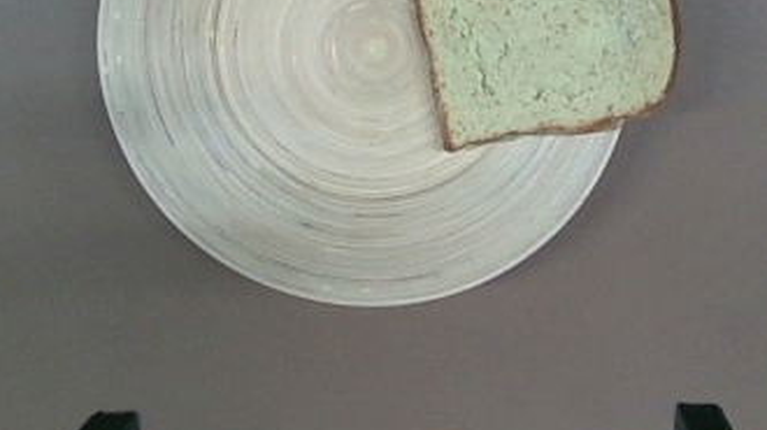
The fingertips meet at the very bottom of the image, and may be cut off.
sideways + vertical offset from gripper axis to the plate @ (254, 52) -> Left 0.118 metres and up 0.049 metres
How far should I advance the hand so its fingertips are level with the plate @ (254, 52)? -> Roughly 0.377 metres
